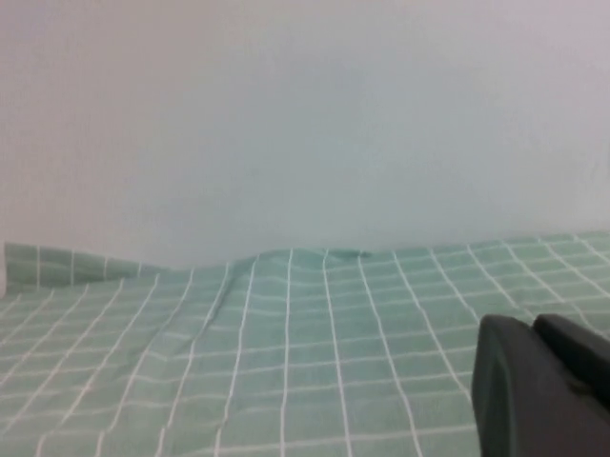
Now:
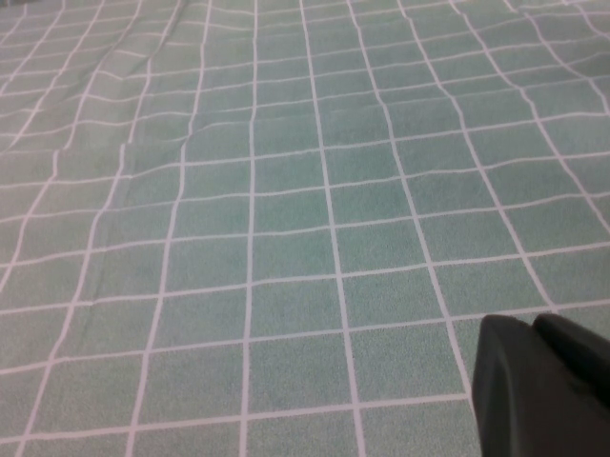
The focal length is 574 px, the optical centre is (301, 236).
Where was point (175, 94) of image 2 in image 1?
[214, 376]
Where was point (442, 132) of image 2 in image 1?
[461, 427]
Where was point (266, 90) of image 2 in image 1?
[296, 374]
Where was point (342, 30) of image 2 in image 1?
[364, 318]
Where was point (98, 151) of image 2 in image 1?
[140, 434]
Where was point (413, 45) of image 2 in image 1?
[428, 335]
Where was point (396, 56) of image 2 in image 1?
[413, 345]
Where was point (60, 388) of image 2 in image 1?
out of view
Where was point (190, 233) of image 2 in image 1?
out of view
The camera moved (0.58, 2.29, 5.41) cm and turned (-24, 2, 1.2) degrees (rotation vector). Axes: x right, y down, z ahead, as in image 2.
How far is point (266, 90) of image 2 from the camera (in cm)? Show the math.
Same point in image 1: (296, 374)
Lens distortion: small
With the camera's turn undone = (296, 374) rotated by (24, -2, -1.2) degrees = (276, 130)
Shift in y = 130 - 90 = 40 px
Pixels from centre = 130 - 236 = -106 px
Depth = (focal length × move down - pixels from centre × move ahead) / shift = (574 × 2.29 - (-106) × 5.41) / 40 = (1314.46 - (-573.46)) / 40 = 1887.92 / 40 = 47.2 cm
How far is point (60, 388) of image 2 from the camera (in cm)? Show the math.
Same point in image 1: out of view, so can't triangulate
Estimated depth ≈ 27.4 cm
